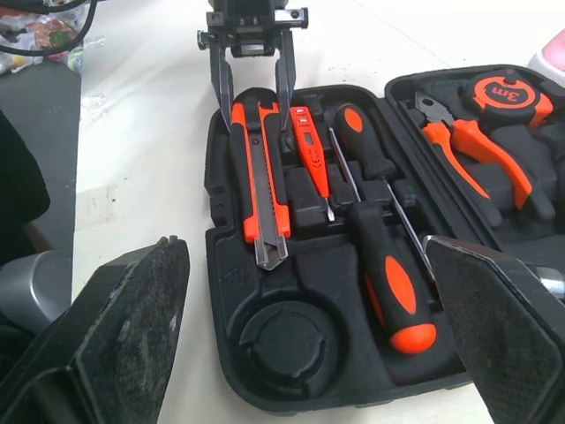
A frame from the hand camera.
Input: camera to point (x=223, y=179) distance pls
No need to be exact. Reply in plain English.
Output: That's 24 centimetres.
Input: Let me know the depth of the case at (x=221, y=354). No need to be exact. Reply in plain English.
Output: Its depth is about 16 centimetres.
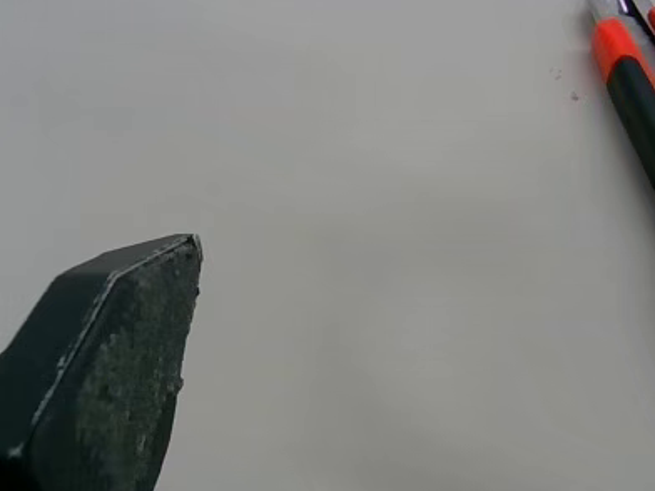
Input: camera to point (x=144, y=403) distance pls
No need to be exact. Reply in plain English.
Output: That's 8 centimetres.
Input: Let me know the depth of point (x=141, y=490). No need to be exact. Reply in plain English.
Output: Its depth is about 7 centimetres.
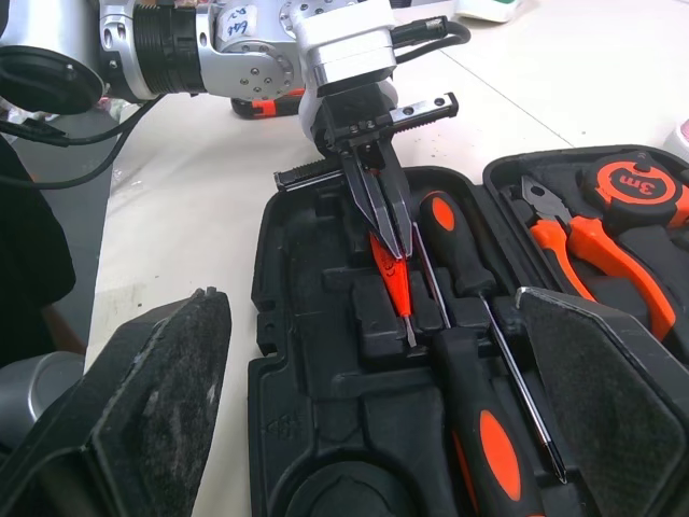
Input: camera to point (x=675, y=207) distance pls
No need to be exact. Reply in plain English.
Output: That's 25 centimetres.
Input: Let me know the depth of the small orange screwdriver at (x=394, y=283). No need to be exact. Reply in plain English.
Output: Its depth is about 23 centimetres.
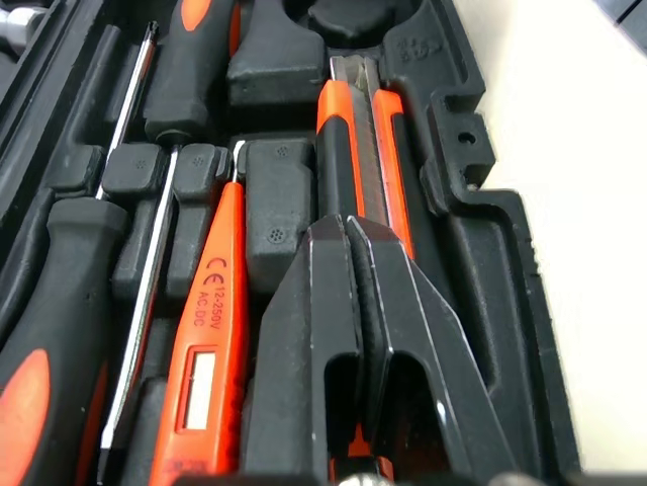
Input: camera to the orange knife at (x=354, y=152) distance pls
No need to be exact. Reply in plain English.
Output: That's 12 centimetres.
Input: Let me know the depth of point (x=352, y=171). No need to be exact. Reply in plain English.
Output: Its depth is about 11 centimetres.
